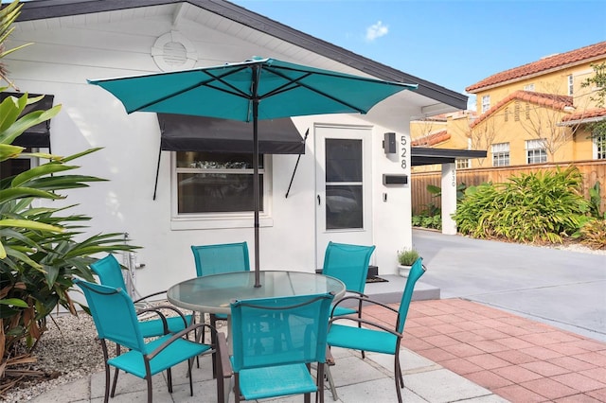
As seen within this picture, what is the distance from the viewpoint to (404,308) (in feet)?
11.1

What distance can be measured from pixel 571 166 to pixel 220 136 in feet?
36.9

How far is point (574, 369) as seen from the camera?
157 inches

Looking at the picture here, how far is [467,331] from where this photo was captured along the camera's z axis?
16.7 feet

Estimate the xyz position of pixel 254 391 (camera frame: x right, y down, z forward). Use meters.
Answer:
(-0.28, 1.10, 2.64)

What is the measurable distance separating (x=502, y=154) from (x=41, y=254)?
891 inches

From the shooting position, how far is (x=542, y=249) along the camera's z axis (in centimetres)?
1159

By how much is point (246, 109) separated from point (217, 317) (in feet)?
7.08

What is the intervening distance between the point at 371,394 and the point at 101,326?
6.69 ft

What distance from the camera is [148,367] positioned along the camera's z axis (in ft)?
9.25

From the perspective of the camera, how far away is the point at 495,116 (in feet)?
74.9

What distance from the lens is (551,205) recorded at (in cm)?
1240

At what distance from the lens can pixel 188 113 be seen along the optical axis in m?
4.68

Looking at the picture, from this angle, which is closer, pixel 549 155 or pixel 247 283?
pixel 247 283

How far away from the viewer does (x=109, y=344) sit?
469 cm

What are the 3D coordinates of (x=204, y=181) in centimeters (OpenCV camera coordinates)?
(-141, -29, 649)

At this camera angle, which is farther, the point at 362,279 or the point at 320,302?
the point at 362,279

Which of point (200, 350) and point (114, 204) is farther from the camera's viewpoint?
point (114, 204)

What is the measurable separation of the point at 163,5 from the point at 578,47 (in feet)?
77.6

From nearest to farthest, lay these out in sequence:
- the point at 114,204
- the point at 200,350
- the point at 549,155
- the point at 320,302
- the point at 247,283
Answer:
1. the point at 320,302
2. the point at 200,350
3. the point at 247,283
4. the point at 114,204
5. the point at 549,155

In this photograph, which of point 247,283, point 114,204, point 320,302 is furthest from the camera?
point 114,204

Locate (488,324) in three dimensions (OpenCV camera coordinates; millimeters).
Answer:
(2170, 1448, 5332)

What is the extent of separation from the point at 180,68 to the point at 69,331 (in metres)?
3.64
